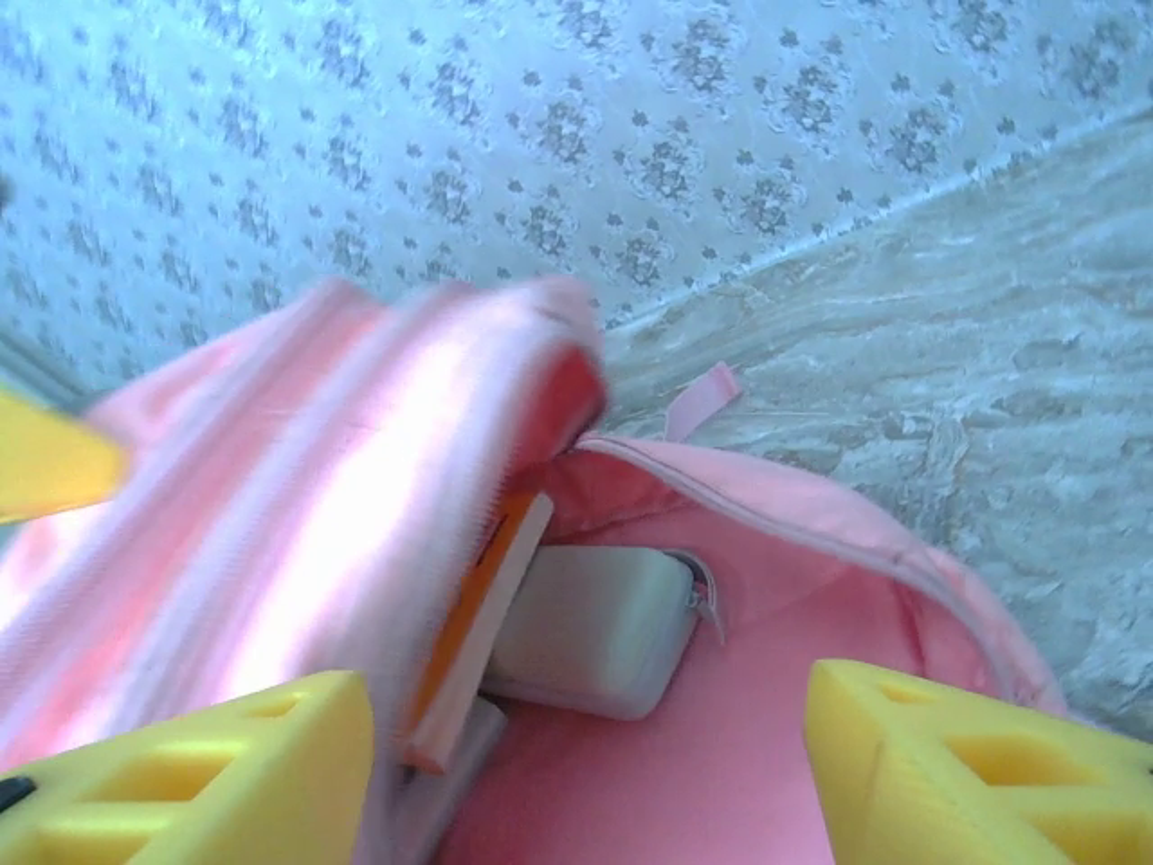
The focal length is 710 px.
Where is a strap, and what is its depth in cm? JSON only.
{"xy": [707, 395], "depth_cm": 50.7}
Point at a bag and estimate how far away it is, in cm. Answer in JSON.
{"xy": [326, 455], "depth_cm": 16.5}
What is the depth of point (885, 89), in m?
0.50
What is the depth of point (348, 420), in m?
0.17
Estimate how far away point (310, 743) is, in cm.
7.6
